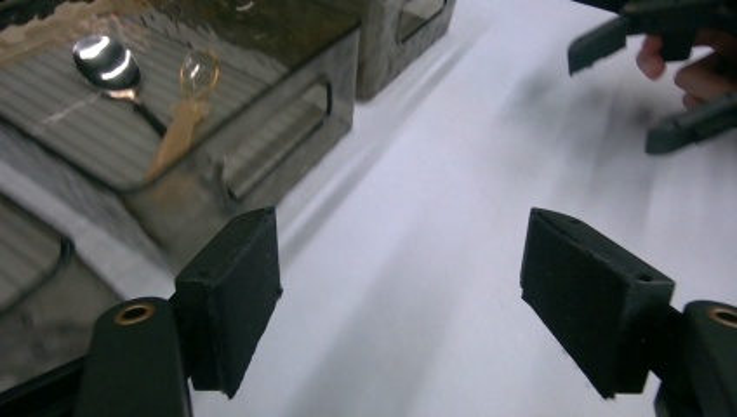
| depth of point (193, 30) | 289 mm |
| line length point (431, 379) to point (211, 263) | 136 mm |
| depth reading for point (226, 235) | 83 mm |
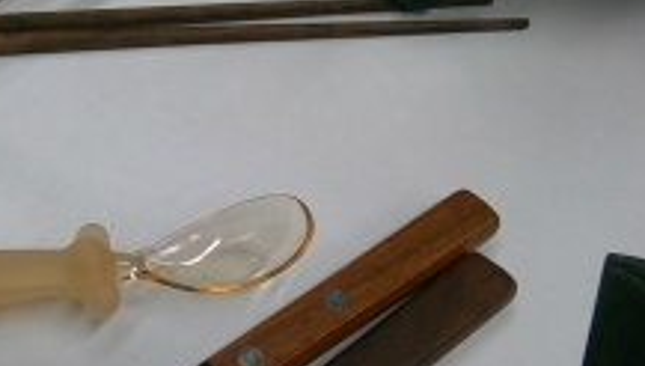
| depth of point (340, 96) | 238 mm |
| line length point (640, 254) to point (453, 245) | 70 mm |
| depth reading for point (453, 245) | 183 mm |
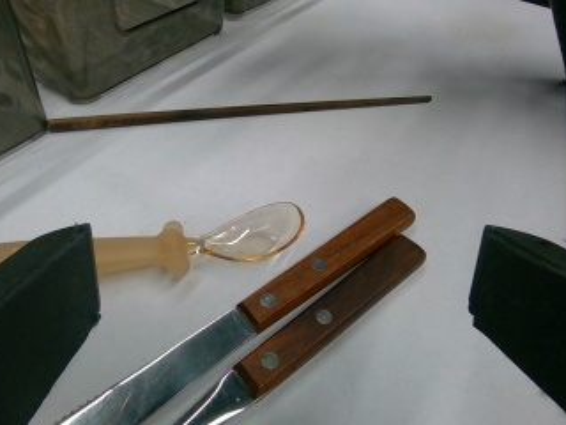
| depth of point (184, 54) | 279 mm |
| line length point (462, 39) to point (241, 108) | 265 mm |
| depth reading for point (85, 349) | 128 mm |
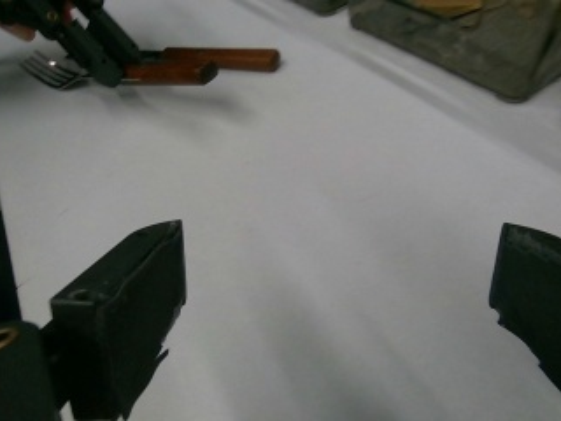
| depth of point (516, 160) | 176 mm |
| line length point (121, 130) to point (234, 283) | 152 mm |
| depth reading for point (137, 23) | 368 mm |
